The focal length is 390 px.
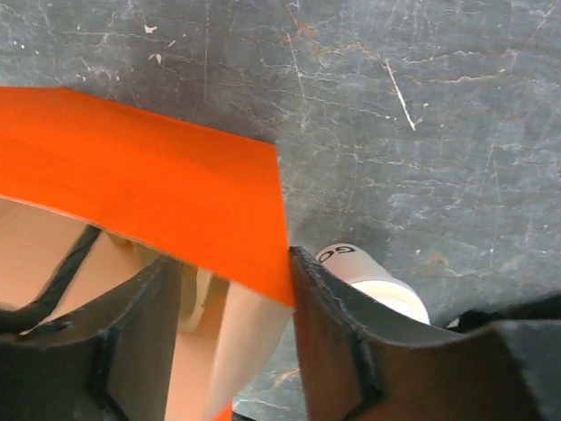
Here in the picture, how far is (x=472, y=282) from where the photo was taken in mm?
421

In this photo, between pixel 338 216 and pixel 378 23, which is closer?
pixel 378 23

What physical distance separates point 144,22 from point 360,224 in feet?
0.897

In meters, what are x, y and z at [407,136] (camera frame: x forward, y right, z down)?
(0.373, 0.116, -0.068)

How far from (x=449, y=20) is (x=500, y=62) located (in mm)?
59

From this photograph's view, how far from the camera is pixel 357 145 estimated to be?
0.372 metres

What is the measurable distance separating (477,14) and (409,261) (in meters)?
0.230

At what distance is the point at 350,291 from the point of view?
0.100 metres

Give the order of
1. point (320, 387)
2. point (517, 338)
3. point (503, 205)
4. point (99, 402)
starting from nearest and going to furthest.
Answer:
point (517, 338), point (99, 402), point (320, 387), point (503, 205)

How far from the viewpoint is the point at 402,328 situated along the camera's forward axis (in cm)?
7.5

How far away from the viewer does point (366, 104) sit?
36.2 centimetres

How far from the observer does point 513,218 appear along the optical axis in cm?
40.3

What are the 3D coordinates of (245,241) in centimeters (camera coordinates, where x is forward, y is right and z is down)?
(15.2, -1.4, 1.2)

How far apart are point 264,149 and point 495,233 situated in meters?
0.249

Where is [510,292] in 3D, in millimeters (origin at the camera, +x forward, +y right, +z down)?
(427, 235, 85)

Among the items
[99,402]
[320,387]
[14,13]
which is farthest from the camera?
[14,13]

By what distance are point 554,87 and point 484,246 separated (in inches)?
6.10

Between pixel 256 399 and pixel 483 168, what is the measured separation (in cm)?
34.5

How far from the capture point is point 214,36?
33.6 cm

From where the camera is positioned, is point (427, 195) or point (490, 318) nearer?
point (427, 195)

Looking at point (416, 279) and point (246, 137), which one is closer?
point (246, 137)

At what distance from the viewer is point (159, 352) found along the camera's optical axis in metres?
0.101

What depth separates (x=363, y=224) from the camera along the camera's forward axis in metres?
0.395
